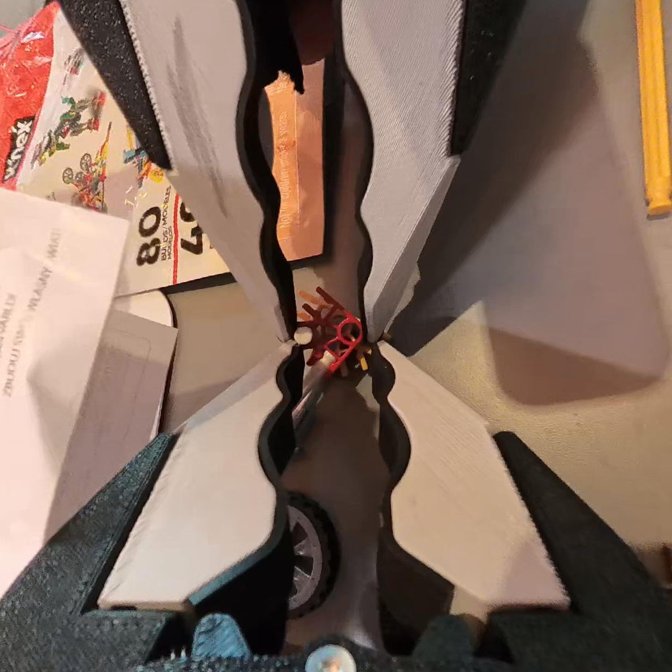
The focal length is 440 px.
Determine whether the surface at (49,219) or the red-topped bag near (45,107) is closer to the camera.
surface at (49,219)
Estimate, in the real 3D scene, the distance from the long yellow rod near (652,79) to the red connector near (335,336). (in m) Round it.
0.12
If I'm looking through this camera, how far away is the surface at (120,458)? (in m) Round it.
0.13
How far back from the lens is the small black wheel near (309,564)? (in m) Round it.
0.15
In the actual world, the surface at (120,458) is how far from the red-topped bag near (45,107)? (in m) Round it.
0.30
Can you tell how far the long yellow rod near (652,79) is from the camera? (in m) Round it.
0.14
Which is farther from the spot the photo was taken from, the surface at (443,364) or the surface at (439,526)?
surface at (443,364)
Looking at this photo, what's the depth of the surface at (440,302)? (in m) Round it.
0.16
